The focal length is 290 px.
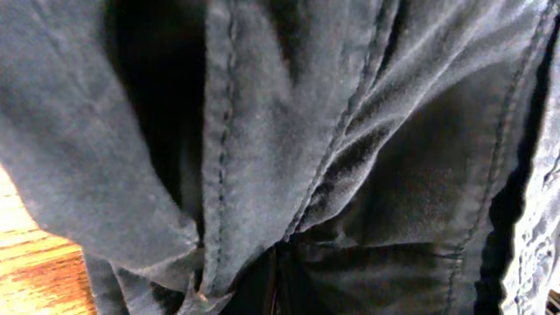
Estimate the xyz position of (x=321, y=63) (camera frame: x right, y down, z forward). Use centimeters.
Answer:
(1.0, -2.3, 6.8)

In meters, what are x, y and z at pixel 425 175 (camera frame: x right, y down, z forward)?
(0.055, 0.007, 0.108)

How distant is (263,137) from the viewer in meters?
0.070

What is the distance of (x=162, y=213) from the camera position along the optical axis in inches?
2.85

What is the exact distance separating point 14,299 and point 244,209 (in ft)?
0.185

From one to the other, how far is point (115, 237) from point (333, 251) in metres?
0.074

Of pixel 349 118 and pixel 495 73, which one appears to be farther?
pixel 495 73

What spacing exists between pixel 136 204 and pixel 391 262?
0.313ft

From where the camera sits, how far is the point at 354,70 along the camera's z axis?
0.238ft

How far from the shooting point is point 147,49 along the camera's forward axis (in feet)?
0.201

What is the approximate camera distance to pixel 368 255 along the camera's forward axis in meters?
0.111

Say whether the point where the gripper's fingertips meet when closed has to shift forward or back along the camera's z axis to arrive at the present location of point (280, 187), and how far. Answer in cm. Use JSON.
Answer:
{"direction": "back", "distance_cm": 1.7}

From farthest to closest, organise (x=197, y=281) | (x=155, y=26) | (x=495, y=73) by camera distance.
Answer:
1. (x=495, y=73)
2. (x=197, y=281)
3. (x=155, y=26)

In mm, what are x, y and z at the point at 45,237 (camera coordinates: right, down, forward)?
(-53, 18, 63)

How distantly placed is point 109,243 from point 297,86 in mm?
61

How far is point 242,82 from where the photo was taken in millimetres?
64

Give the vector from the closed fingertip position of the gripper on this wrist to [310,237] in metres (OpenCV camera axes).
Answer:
(0.012, -0.004, 0.011)

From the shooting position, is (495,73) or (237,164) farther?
(495,73)

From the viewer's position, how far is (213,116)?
0.065 meters

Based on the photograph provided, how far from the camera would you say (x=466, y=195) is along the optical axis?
113mm

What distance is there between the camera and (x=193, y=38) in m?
0.061

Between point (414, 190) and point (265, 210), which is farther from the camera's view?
point (414, 190)

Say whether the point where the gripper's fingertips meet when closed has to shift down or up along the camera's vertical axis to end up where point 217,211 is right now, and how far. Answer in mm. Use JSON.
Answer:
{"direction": "up", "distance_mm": 21}

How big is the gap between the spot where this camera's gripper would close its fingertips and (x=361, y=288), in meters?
0.040

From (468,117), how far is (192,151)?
0.337 feet

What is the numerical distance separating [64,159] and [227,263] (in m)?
0.045

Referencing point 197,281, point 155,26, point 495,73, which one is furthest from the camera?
point 495,73
